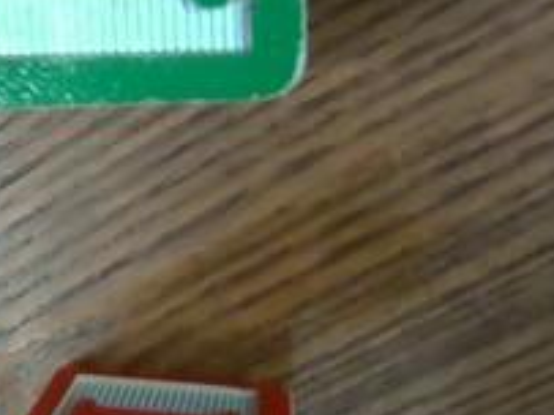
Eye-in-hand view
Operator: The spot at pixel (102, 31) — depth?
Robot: I'd say 0.072 m.
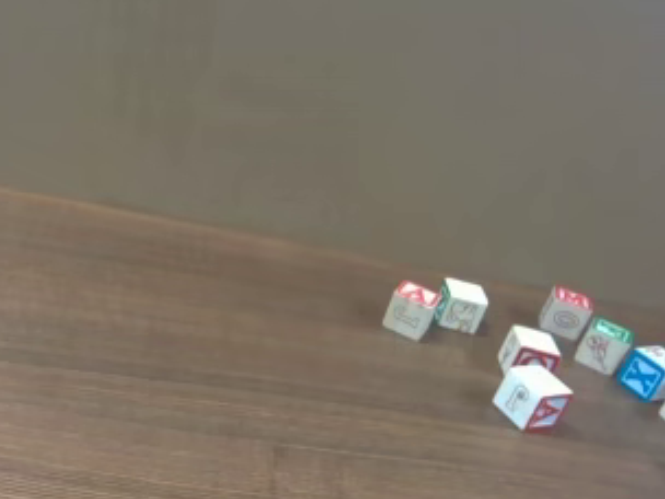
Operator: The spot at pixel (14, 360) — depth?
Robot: I'd say 0.375 m.
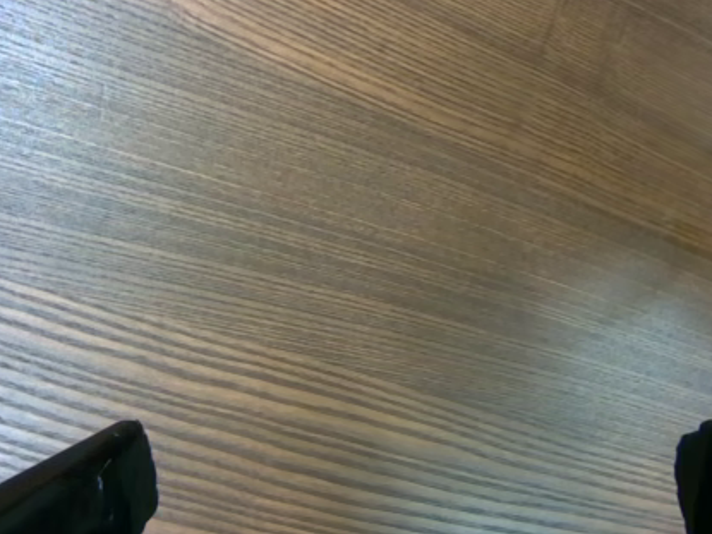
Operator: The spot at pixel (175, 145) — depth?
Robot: I'd say 0.242 m.
